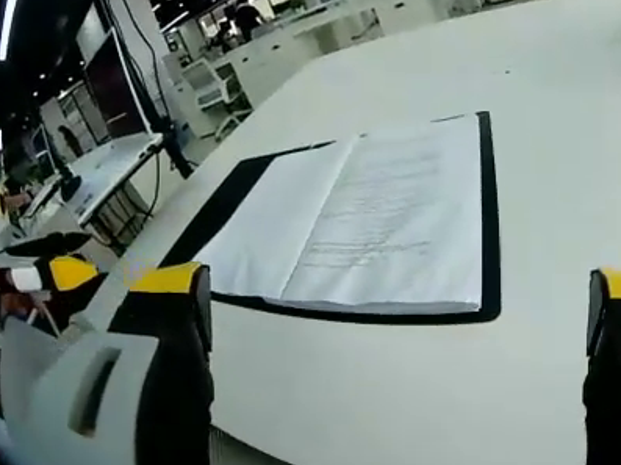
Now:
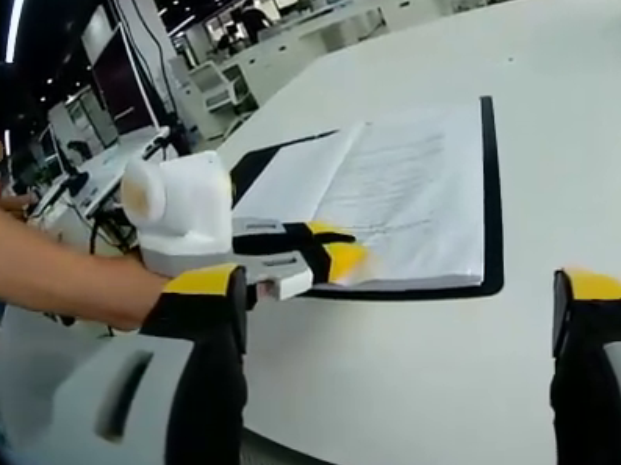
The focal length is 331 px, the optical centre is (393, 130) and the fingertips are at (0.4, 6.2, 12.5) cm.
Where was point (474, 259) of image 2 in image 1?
[472, 285]
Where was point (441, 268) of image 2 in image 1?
[440, 294]
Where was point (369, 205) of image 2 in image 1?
[366, 223]
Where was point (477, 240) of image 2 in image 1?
[475, 265]
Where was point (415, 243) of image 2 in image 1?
[413, 265]
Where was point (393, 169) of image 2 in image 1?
[390, 187]
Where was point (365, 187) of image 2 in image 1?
[361, 203]
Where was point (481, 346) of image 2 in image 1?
[479, 370]
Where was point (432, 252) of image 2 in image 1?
[430, 276]
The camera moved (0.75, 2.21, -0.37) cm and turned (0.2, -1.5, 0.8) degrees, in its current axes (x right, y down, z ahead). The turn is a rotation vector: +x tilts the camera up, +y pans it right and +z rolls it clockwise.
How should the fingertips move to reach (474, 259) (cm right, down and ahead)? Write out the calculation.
Match in image 1: (472, 285)
Lens distortion: too large to triangulate
Estimated depth ≈ 23.0 cm
Right of the camera ≈ 6.1 cm
Down from the camera ≈ 9.6 cm
From the fingertips = (right, down, depth) - fingertips = (6.1, 9.6, 23.0) - (0.4, 6.2, 12.5) = (5.7, 3.4, 10.5) cm
Between the fingers? no
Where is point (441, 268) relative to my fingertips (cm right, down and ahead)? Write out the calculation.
Match in image 1: (440, 294)
Lens distortion: too large to triangulate
Estimated depth ≈ 23.0 cm
Right of the camera ≈ 3.6 cm
Down from the camera ≈ 10.3 cm
From the fingertips = (right, down, depth) - fingertips = (3.6, 10.3, 23.0) - (0.4, 6.2, 12.5) = (3.2, 4.1, 10.5) cm
Between the fingers? no
